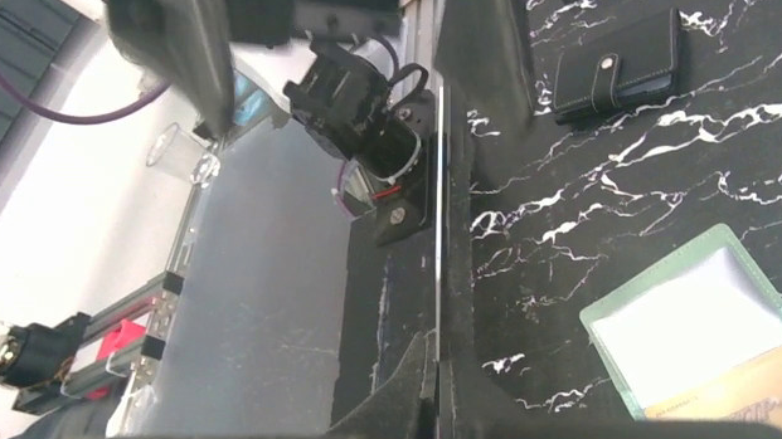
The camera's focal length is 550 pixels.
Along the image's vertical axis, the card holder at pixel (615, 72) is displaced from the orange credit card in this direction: up.
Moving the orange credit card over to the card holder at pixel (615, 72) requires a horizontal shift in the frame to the left.
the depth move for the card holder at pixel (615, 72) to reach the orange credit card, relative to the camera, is closer
